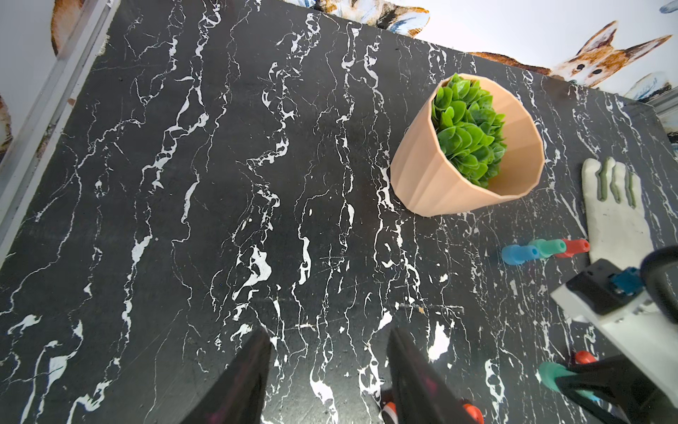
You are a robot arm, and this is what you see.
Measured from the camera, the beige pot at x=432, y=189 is 25.2 cm away.
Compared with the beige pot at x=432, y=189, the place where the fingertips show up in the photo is lower.
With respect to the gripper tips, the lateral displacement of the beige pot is 10.7 cm to the right.
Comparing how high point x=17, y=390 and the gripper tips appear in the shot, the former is lower.
